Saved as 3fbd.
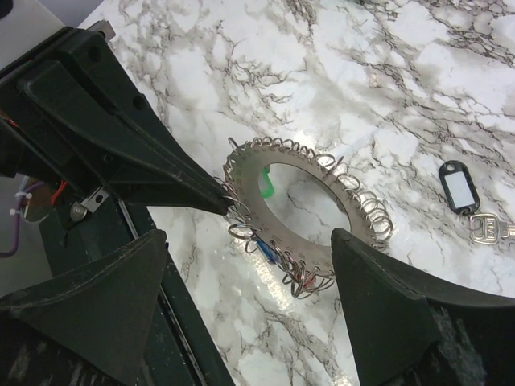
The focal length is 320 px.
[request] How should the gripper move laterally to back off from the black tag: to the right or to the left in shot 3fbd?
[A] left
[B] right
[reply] A
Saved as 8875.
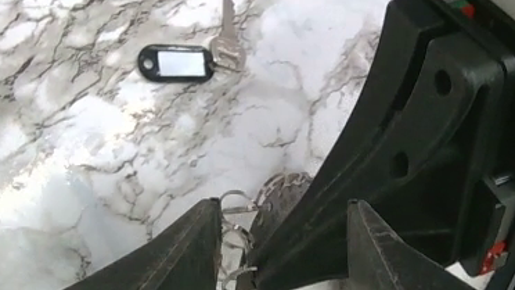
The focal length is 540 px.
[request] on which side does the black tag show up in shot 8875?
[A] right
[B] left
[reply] B
